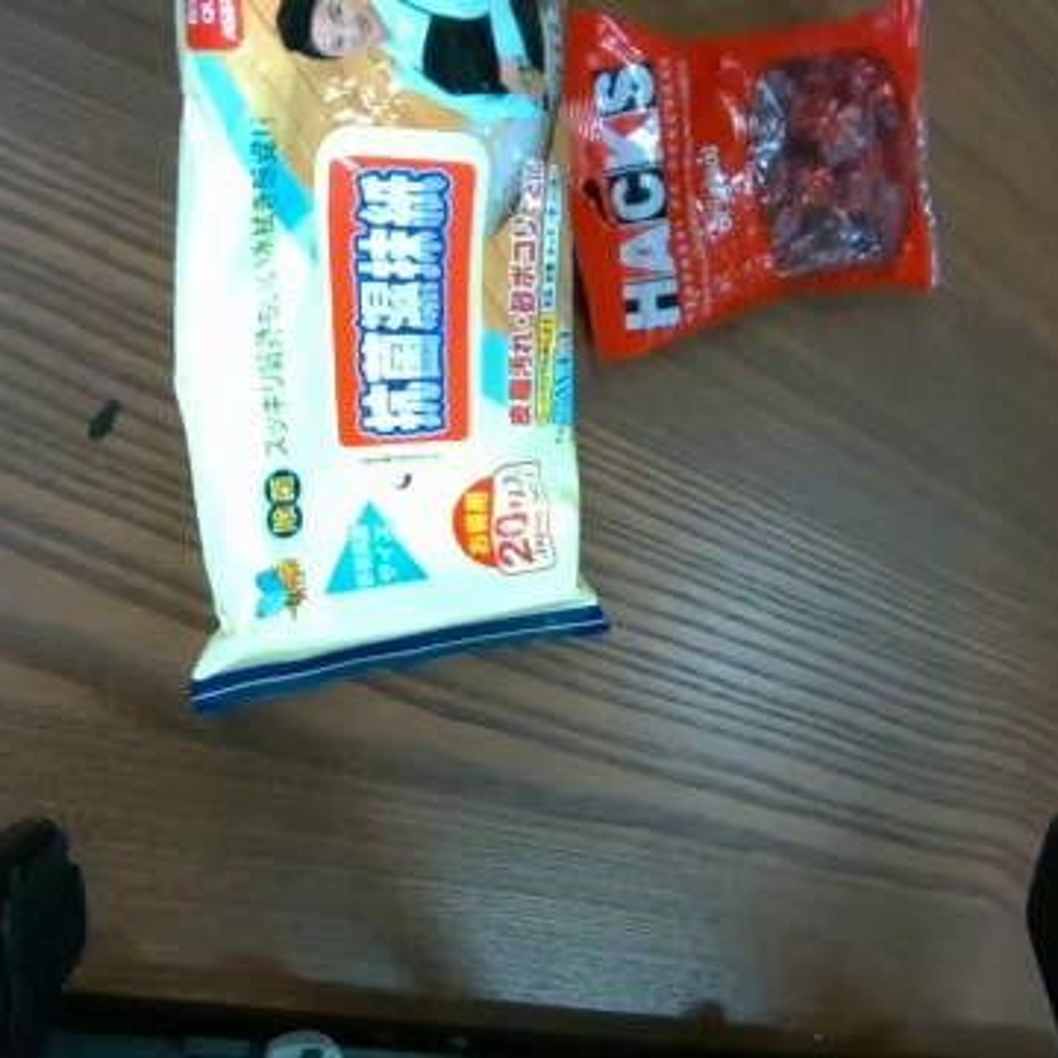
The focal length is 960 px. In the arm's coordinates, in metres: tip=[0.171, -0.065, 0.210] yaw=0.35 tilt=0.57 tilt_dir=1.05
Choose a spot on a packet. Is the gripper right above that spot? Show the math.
Packet: at (374, 342)
Going straight down, the gripper lands at: (241, 579)
Error right in the image ≈ 0.038 m
Error up in the image ≈ 0.069 m
Image right, in the arm's axes = (cos(yaw), sin(yaw)) = (cos(0.35), sin(0.35)) = (0.939, 0.343)
Image up, in the arm's axes = (-sin(yaw), cos(yaw)) = (-0.343, 0.939)
Move = error right · image right + error up · image up = 0.038 · (0.939, 0.343) + 0.069 · (-0.343, 0.939) = (0.012, 0.078) m
Goal = tip + move = (0.171, -0.065) + (0.012, 0.078) = (0.183, 0.013) m
Distance to move = √(0.012² + 0.078²) = 0.079 m
Lined up (within 0.02 m)? 0.079 ≥ 0.02, so no
